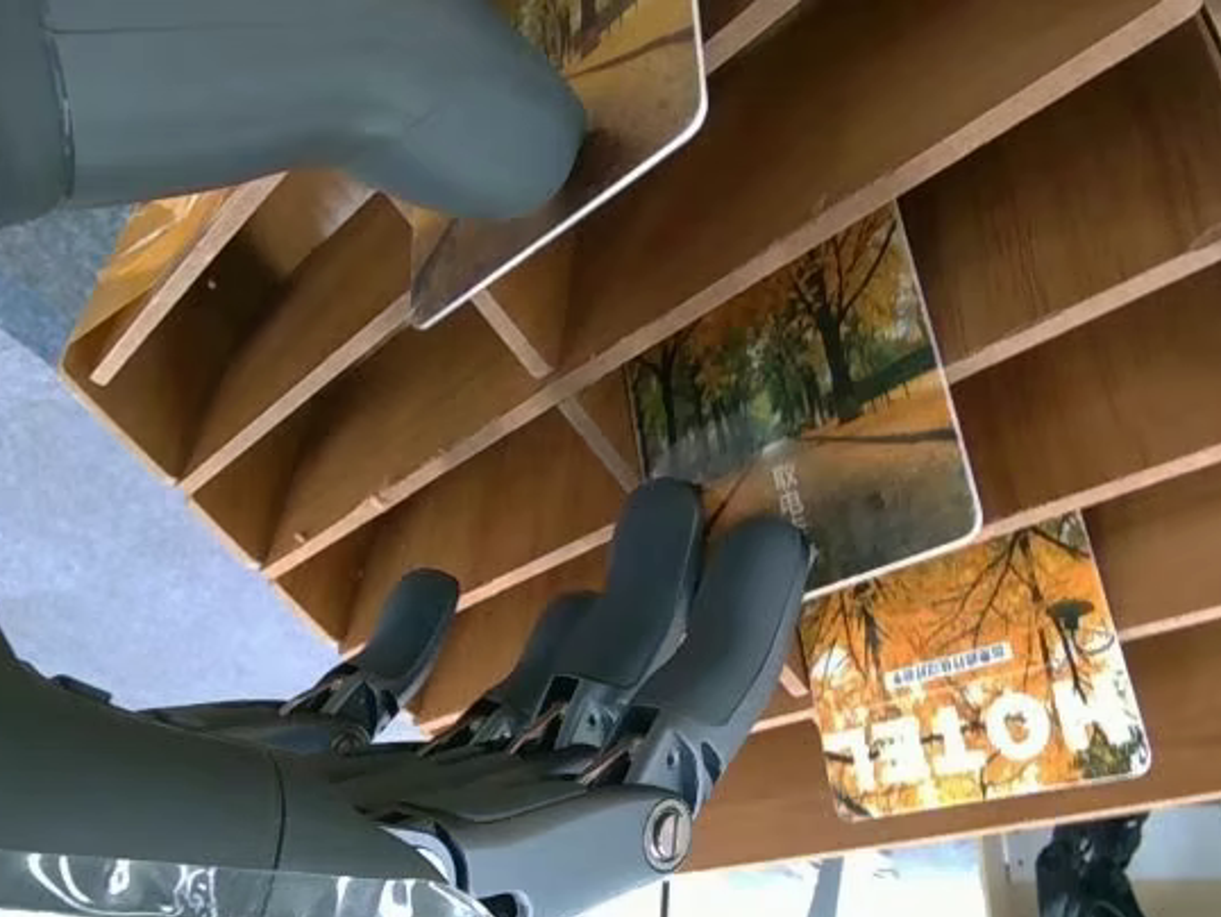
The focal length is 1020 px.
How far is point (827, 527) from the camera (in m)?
0.138
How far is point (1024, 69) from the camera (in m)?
0.106
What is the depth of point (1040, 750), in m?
0.145
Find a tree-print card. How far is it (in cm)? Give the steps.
Location: (972, 693)
Edges: (821, 726), (1118, 641)
Size in pixels = sqrt((1118 - 821)^2 + (726 - 641)^2) = 309 px
Real size: about 4.8 cm
Distance = focal length * real size / size in pixels = 1020 * 4.8 / 309 = 15.8 cm
